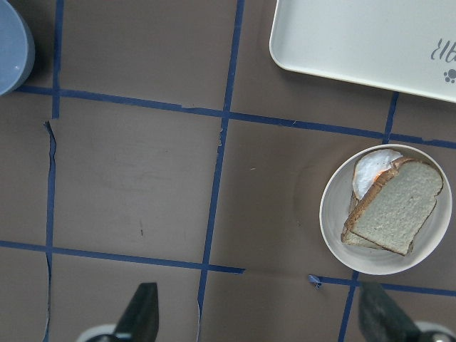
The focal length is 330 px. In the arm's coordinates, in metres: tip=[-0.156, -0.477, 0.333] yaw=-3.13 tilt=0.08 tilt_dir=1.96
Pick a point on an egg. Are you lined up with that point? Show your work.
Egg: at (374, 163)
Where the gripper would land: (231, 170)
Gap right in the image ≈ 0.203 m
Gap up in the image ≈ 0.013 m
Image right, in the arm's axes = (cos(yaw), sin(yaw)) = (cos(-3.13), sin(-3.13)) = (-1.000, -0.012)
Image up, in the arm's axes = (-sin(yaw), cos(yaw)) = (0.012, -1.000)
Move = gap right · image right + gap up · image up = 0.203 · (-1.000, -0.012) + 0.013 · (0.012, -1.000) = (-0.203, -0.015) m
New position = tip + move = (-0.156, -0.477) + (-0.203, -0.015) = (-0.359, -0.492) m
Distance to move = √((-0.203)² + (-0.015)²) = 0.204 m
Lined up (within 0.02 m)? 0.204 ≥ 0.02, so no
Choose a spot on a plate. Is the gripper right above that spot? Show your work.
Plate: at (366, 260)
Where the gripper would land: (231, 170)
Gap right in the image ≈ 0.208 m
Gap up in the image ≈ -0.142 m
Image right, in the arm's axes = (cos(yaw), sin(yaw)) = (cos(-3.13), sin(-3.13)) = (-1.000, -0.012)
Image up, in the arm's axes = (-sin(yaw), cos(yaw)) = (0.012, -1.000)
Move = gap right · image right + gap up · image up = 0.208 · (-1.000, -0.012) + (-0.142) · (0.012, -1.000) = (-0.210, 0.140) m
New position = tip + move = (-0.156, -0.477) + (-0.210, 0.140) = (-0.366, -0.337) m
Distance to move = √((-0.210)² + 0.140²) = 0.252 m
Lined up (within 0.02 m)? 0.252 ≥ 0.02, so no
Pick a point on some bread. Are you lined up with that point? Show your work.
Bread: at (400, 201)
Where the gripper would land: (231, 170)
Gap right in the image ≈ 0.237 m
Gap up in the image ≈ -0.040 m
Image right, in the arm's axes = (cos(yaw), sin(yaw)) = (cos(-3.13), sin(-3.13)) = (-1.000, -0.012)
Image up, in the arm's axes = (-sin(yaw), cos(yaw)) = (0.012, -1.000)
Move = gap right · image right + gap up · image up = 0.237 · (-1.000, -0.012) + (-0.040) · (0.012, -1.000) = (-0.237, 0.037) m
New position = tip + move = (-0.156, -0.477) + (-0.237, 0.037) = (-0.393, -0.440) m
Distance to move = √((-0.237)² + 0.037²) = 0.240 m
Lined up (within 0.02 m)? 0.240 ≥ 0.02, so no
